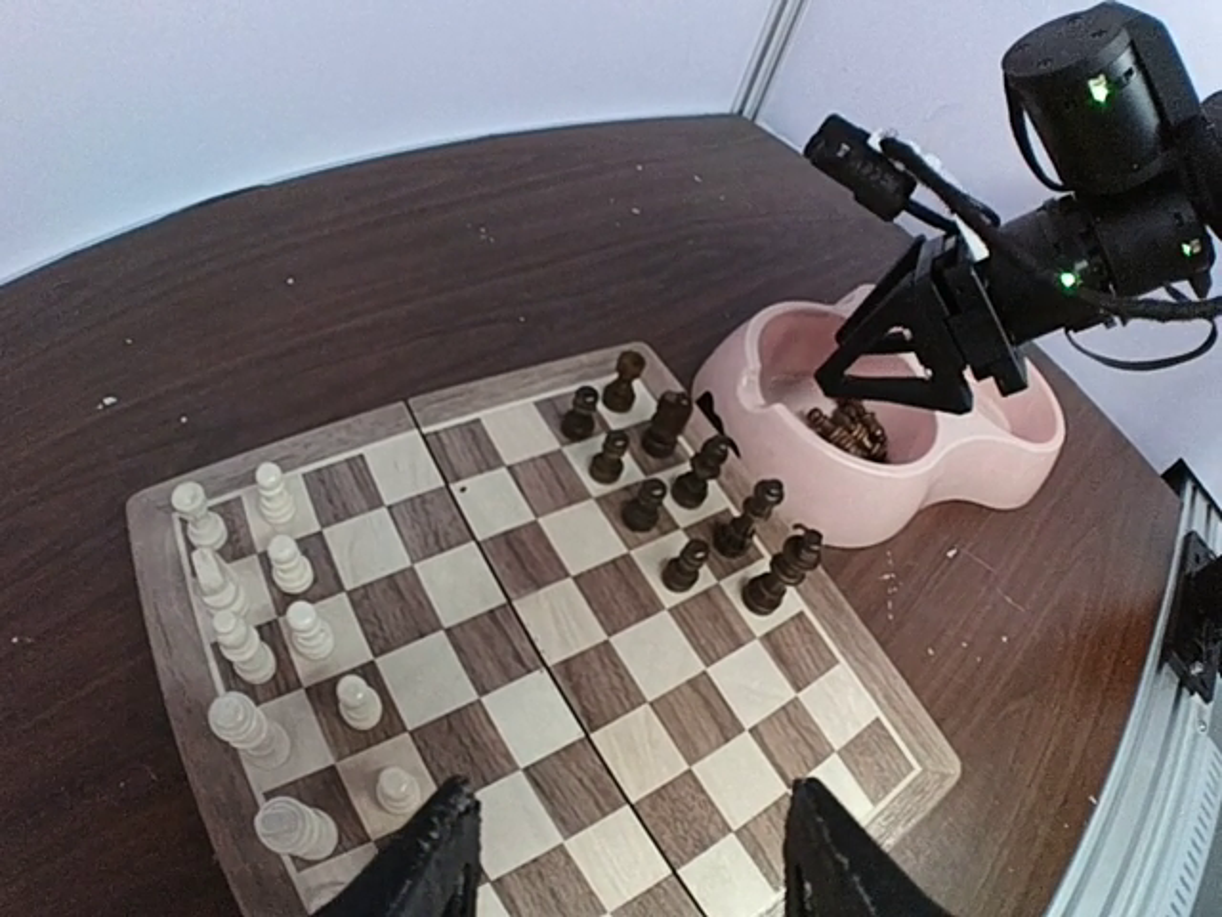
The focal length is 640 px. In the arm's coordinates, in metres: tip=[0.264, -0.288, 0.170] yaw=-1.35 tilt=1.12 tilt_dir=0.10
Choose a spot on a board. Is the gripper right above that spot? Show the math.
Board: pixel (631, 725)
Going straight down, the gripper lands at: (538, 867)
Error right in the picture ~ 0.031 m
Error up in the picture ~ 0.058 m
Picture right, in the arm's axes = (cos(yaw), sin(yaw)) = (cos(-1.35), sin(-1.35)) = (0.219, -0.976)
Picture up, in the arm's axes = (-sin(yaw), cos(yaw)) = (0.976, 0.219)
Move = error right * picture right + error up * picture up = 0.031 * (0.219, -0.976) + 0.058 * (0.976, 0.219) = (0.063, -0.018) m
Goal = tip + move = (0.264, -0.288) + (0.063, -0.018) = (0.327, -0.306) m
Length of the move = sqrt(0.063**2 + (-0.018)**2) = 0.066 m
Lined up (within 0.02 m)? 0.066 >= 0.02, so no
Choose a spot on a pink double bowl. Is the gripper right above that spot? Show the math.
Pink double bowl: pixel (990, 457)
Going straight down, the gripper lands at: (538, 867)
Error right in the picture ~ 0.261 m
Error up in the picture ~ 0.227 m
Picture right, in the arm's axes = (cos(yaw), sin(yaw)) = (cos(-1.35), sin(-1.35)) = (0.219, -0.976)
Picture up, in the arm's axes = (-sin(yaw), cos(yaw)) = (0.976, 0.219)
Move = error right * picture right + error up * picture up = 0.261 * (0.219, -0.976) + 0.227 * (0.976, 0.219) = (0.279, -0.205) m
Goal = tip + move = (0.264, -0.288) + (0.279, -0.205) = (0.543, -0.493) m
Length of the move = sqrt(0.279**2 + (-0.205)**2) = 0.346 m
Lined up (within 0.02 m)? 0.346 >= 0.02, so no
